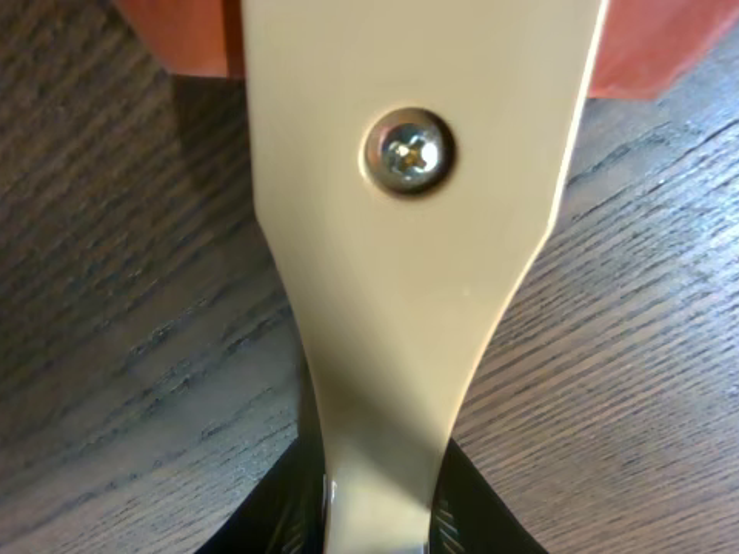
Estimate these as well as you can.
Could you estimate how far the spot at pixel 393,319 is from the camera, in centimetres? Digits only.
6.5
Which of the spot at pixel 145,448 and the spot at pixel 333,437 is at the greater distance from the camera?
spot at pixel 145,448
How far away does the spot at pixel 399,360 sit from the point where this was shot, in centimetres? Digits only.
6.8
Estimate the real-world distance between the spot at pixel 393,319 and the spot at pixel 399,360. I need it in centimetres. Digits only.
0.7
